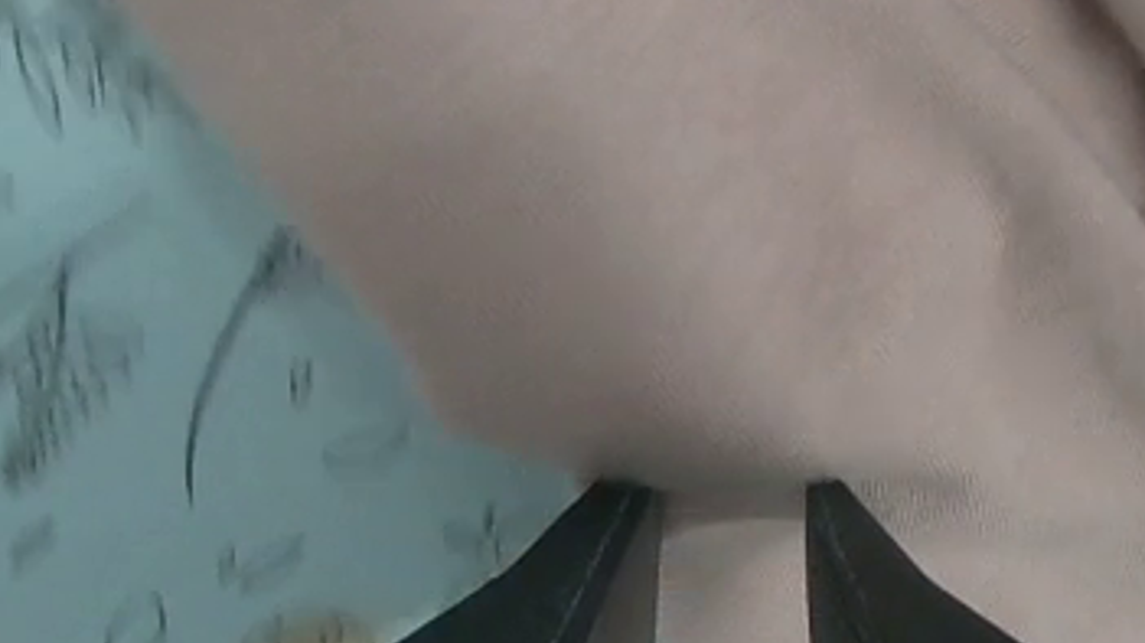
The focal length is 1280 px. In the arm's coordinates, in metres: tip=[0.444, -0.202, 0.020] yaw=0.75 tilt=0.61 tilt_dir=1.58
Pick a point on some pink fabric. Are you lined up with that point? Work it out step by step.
Pink fabric: pixel (1022, 37)
Where the gripper would land, going straight down: (719, 496)
Offset right in the image ≈ 0.041 m
Offset up in the image ≈ 0.049 m
Image right, in the arm's axes = (cos(yaw), sin(yaw)) = (cos(0.75), sin(0.75)) = (0.732, 0.682)
Image up, in the arm's axes = (-sin(yaw), cos(yaw)) = (-0.682, 0.732)
Move = offset right · image right + offset up · image up = 0.041 · (0.732, 0.682) + 0.049 · (-0.682, 0.732) = (-0.003, 0.064) m
Target = tip + move = (0.444, -0.202) + (-0.003, 0.064) = (0.441, -0.138) m
Distance to move = √((-0.003)² + 0.064²) = 0.064 m
Lined up (within 0.02 m)? 0.064 ≥ 0.02, so no
